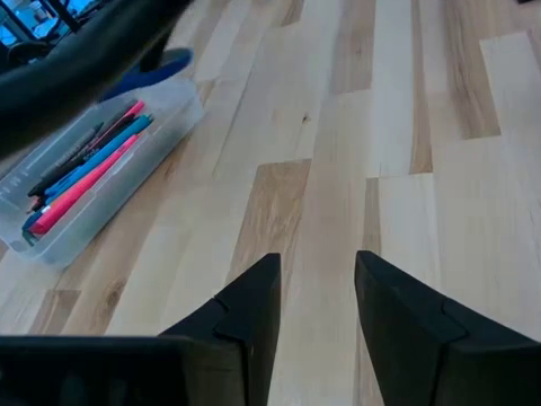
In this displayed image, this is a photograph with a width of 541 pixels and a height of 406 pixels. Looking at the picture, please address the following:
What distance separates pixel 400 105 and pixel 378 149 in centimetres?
4.8

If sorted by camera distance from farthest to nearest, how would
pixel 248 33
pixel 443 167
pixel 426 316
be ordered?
pixel 248 33
pixel 443 167
pixel 426 316

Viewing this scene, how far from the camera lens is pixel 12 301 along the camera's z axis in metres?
0.321

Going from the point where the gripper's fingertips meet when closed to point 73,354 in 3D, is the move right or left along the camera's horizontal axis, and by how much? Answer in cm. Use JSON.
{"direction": "left", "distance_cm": 3.4}

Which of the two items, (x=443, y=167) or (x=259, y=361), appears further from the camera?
(x=443, y=167)

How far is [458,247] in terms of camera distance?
0.654 feet

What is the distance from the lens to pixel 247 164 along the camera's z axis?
0.312 m

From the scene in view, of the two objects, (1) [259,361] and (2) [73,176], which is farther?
(2) [73,176]

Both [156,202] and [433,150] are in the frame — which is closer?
[433,150]

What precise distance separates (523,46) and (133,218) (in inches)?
13.68

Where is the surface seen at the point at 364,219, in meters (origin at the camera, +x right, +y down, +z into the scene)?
(0.061, 0.011, 0.234)

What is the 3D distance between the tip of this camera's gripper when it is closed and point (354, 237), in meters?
0.126

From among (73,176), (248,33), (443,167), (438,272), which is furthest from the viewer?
(248,33)

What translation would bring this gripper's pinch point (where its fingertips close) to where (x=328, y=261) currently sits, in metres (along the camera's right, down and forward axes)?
(0.021, 0.016, 0.118)

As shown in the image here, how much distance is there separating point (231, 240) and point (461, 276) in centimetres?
15.2

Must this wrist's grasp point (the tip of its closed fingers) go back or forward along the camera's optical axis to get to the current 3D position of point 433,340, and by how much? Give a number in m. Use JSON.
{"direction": "back", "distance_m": 0.050}

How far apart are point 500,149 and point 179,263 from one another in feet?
0.765

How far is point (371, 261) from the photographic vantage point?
0.317ft

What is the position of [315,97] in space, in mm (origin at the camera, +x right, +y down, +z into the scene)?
(41, -96, 332)

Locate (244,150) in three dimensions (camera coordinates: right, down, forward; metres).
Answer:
(-0.023, -0.046, 0.325)

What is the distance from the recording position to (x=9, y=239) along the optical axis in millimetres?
321

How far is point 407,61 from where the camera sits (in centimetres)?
31.3

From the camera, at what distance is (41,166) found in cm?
38.7

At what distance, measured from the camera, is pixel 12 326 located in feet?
0.991

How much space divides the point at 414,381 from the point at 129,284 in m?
0.254

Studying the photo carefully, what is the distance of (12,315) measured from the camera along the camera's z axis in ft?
1.020

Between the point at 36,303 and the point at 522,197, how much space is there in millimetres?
365
